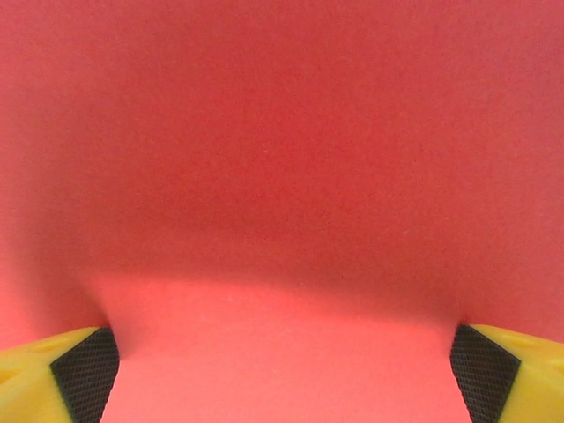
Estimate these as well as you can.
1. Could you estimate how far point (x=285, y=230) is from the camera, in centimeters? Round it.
Approximately 8 cm.
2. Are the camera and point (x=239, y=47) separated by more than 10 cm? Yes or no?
No.
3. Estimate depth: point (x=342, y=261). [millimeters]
Point (x=342, y=261) sits about 84 mm away.
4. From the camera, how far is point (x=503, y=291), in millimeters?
Looks like 88 mm.
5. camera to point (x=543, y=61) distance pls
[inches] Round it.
I'd say 3 in.
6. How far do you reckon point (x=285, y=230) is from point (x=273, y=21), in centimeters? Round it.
~4 cm
